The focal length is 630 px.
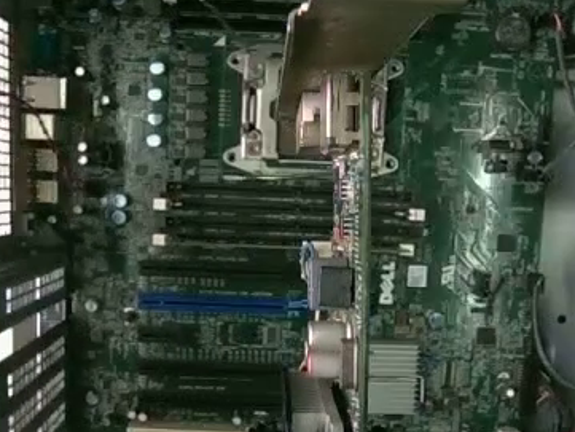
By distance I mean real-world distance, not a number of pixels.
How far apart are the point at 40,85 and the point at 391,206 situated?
208 mm

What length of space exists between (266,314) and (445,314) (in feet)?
0.361

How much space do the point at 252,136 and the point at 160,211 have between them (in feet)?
0.228

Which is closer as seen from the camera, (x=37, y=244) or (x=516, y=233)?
(x=37, y=244)

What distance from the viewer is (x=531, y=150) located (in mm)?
381

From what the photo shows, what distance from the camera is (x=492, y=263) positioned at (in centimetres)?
38.4

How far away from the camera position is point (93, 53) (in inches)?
14.67

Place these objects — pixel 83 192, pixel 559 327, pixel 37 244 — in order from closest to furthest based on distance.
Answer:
pixel 37 244 < pixel 83 192 < pixel 559 327

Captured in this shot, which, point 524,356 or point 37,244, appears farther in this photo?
point 524,356

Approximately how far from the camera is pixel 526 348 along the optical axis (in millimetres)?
387

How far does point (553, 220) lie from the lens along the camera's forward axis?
15.64 inches

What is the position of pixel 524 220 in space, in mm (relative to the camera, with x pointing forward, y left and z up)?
(383, -144, -3)

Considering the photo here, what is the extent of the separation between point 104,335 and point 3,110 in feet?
0.467

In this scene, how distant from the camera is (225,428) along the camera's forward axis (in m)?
0.374

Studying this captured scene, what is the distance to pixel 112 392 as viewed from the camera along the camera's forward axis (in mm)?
382

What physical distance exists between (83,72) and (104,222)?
3.41 inches

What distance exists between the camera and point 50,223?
0.368 m

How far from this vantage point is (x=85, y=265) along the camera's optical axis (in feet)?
1.241

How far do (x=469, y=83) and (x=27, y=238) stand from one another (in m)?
0.269

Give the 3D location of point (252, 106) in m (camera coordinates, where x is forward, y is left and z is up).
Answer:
(0.371, 0.020, 0.063)

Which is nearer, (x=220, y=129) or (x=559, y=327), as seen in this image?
(x=220, y=129)

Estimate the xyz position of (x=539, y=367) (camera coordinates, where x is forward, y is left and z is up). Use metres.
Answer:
(0.387, -0.158, -0.095)

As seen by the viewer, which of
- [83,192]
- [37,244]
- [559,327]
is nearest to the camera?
[37,244]
